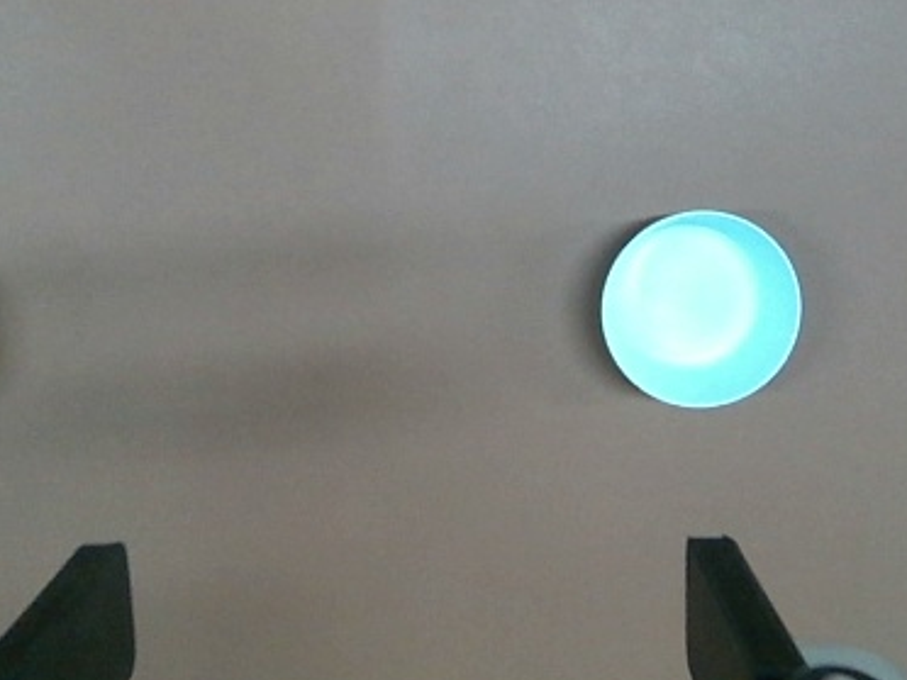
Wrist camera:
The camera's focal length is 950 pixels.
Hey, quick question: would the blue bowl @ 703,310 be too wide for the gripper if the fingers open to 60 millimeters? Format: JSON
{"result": true}
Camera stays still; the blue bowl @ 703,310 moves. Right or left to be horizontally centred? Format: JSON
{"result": "left"}
